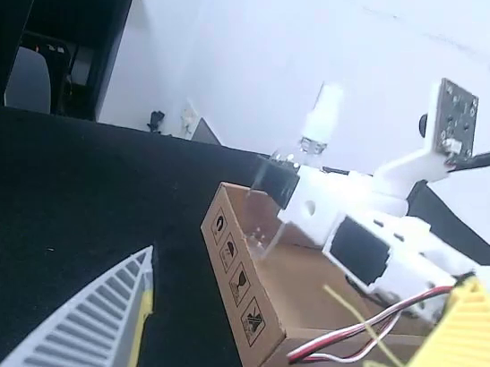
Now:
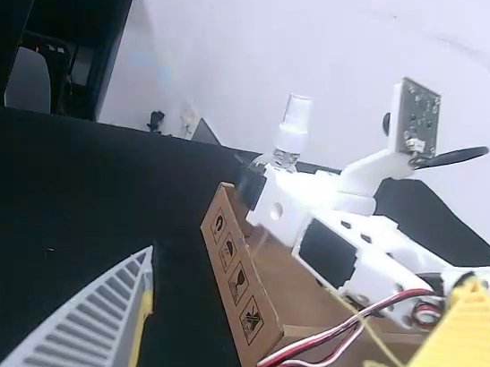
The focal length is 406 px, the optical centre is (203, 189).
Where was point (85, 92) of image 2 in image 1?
[85, 92]
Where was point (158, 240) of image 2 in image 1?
[157, 240]
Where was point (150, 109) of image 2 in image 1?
[149, 109]
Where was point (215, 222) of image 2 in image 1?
[215, 222]
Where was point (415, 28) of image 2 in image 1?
[415, 28]
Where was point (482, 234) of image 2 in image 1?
[482, 234]
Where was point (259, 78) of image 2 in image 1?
[259, 78]
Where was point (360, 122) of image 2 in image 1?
[360, 122]
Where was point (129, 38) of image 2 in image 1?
[129, 37]
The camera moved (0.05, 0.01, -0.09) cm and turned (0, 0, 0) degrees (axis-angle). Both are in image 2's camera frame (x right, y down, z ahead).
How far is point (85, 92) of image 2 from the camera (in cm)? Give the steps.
Same point in image 1: (85, 92)
Lens distortion: small
Without the rotation = (85, 92) rotated by (0, 0, 0) degrees = (85, 92)
Disparity in x = 85 - 85 = 0 px, too small to triangulate
Depth ≈ 183.4 cm
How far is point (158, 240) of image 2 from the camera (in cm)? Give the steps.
Same point in image 1: (157, 240)
Lens distortion: small
Without the rotation = (157, 240) rotated by (0, 0, 0) degrees = (157, 240)
Disparity in x = 157 - 158 = -1 px, too small to triangulate
Depth ≈ 35.6 cm
